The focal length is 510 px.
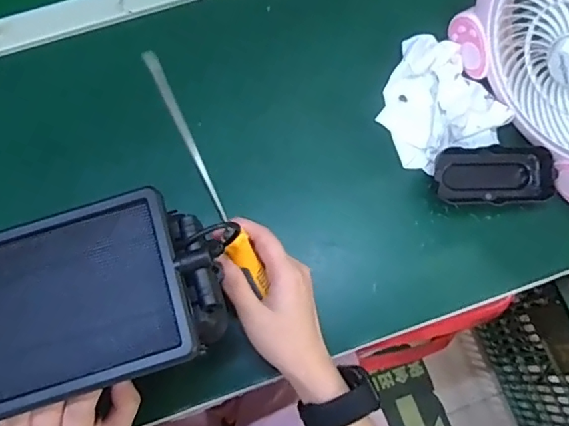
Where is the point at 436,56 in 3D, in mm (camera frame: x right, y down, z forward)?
(152, -158, 519)

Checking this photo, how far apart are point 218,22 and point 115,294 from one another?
33.3 cm

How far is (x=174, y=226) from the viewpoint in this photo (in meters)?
0.35

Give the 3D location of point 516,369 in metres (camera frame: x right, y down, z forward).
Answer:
(0.480, 0.324, 1.097)

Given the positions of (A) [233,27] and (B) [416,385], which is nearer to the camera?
(A) [233,27]

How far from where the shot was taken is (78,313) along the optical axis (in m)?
0.33

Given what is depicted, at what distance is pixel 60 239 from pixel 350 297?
0.846 feet

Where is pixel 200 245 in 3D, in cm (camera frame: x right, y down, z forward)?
(-5.7, 2.2, 34.3)

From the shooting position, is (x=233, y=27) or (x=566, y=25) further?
(x=233, y=27)

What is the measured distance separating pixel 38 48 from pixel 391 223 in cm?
40.6

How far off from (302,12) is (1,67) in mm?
320

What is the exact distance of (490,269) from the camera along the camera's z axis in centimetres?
48.5

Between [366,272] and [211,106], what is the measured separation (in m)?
0.23

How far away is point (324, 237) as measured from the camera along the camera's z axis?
0.50m

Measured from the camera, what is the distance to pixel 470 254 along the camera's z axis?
48.8cm

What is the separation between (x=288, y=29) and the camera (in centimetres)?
54.6

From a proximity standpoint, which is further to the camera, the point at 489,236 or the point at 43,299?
the point at 489,236

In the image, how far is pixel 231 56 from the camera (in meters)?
0.54

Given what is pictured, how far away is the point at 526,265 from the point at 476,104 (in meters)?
0.16

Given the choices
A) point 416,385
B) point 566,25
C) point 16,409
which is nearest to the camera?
point 16,409

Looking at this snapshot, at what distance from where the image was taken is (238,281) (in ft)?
1.30

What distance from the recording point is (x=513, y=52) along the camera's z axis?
0.47 meters

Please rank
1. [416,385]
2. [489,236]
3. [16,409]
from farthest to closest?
[416,385], [489,236], [16,409]
